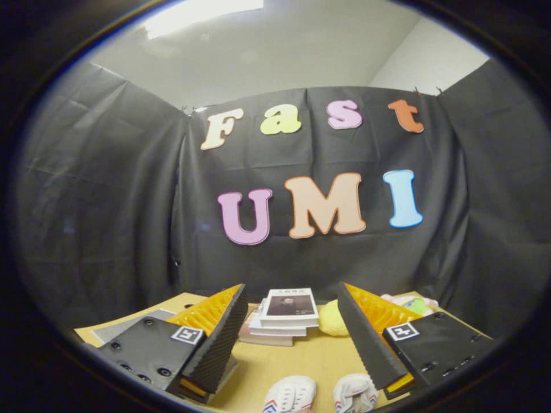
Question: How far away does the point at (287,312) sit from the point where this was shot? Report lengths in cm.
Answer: About 46.4 cm

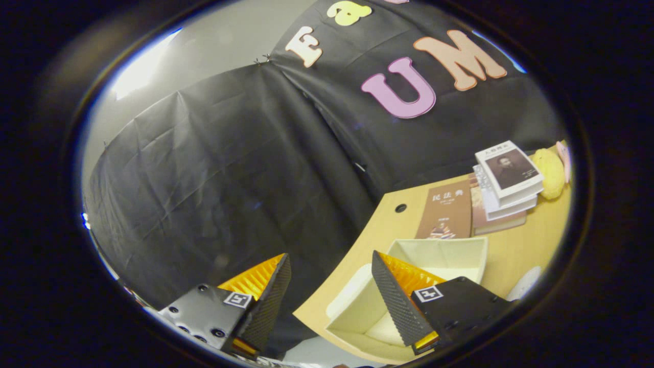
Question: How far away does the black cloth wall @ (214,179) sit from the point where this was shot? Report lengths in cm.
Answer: About 60.7 cm

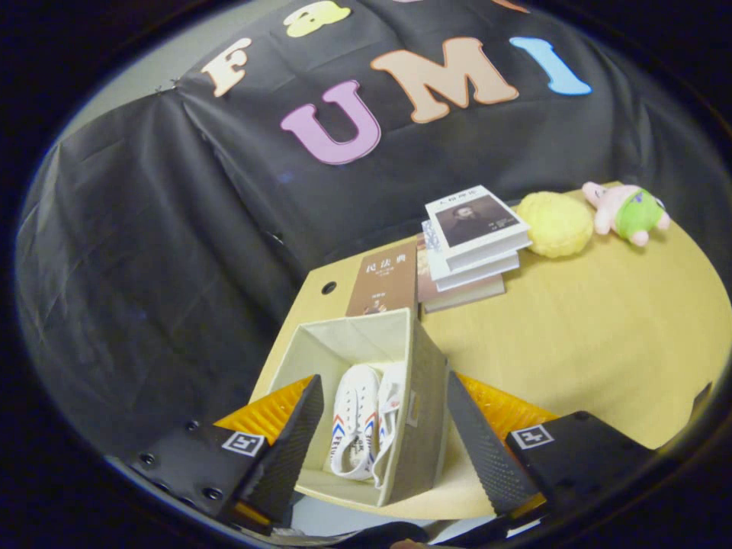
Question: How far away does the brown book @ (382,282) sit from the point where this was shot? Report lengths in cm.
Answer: About 57.8 cm

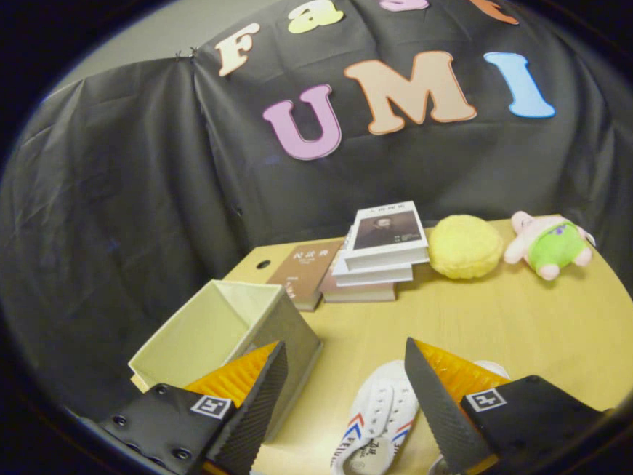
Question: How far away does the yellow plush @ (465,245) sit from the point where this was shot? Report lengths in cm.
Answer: About 40.3 cm

